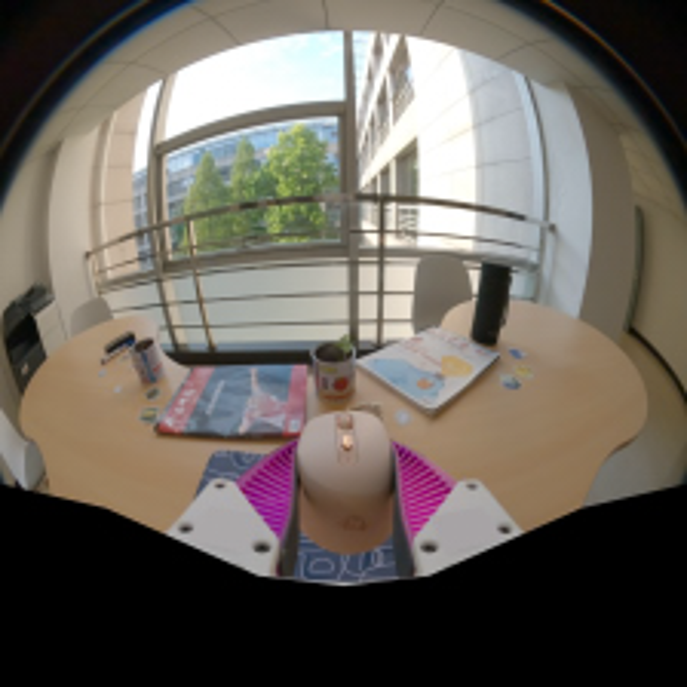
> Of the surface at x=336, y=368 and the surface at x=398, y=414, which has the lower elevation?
The surface at x=398, y=414
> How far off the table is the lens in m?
Approx. 0.32 m
